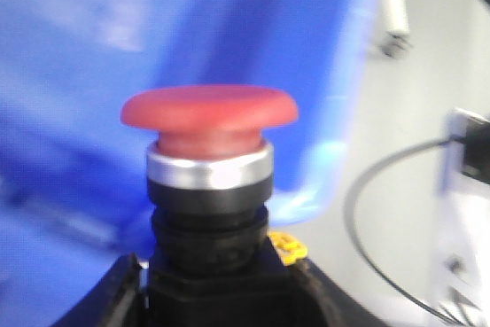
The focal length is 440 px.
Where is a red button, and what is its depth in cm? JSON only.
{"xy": [205, 122], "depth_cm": 8.7}
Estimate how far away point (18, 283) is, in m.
0.299
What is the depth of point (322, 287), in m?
0.094
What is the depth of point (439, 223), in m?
0.538
